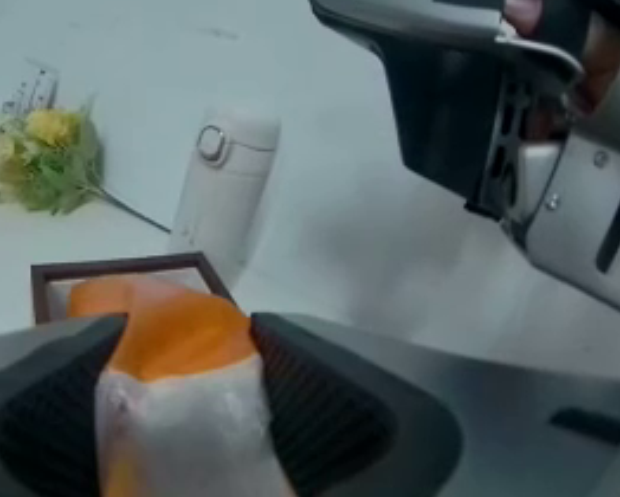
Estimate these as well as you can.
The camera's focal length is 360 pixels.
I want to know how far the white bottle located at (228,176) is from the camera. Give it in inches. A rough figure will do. Around 9 in
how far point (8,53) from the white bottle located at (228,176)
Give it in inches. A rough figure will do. Around 19 in
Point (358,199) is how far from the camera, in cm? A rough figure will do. Around 36 cm
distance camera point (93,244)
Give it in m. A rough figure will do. Around 0.34 m
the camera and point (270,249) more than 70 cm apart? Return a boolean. False
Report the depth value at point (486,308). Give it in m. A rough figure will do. Around 0.38 m
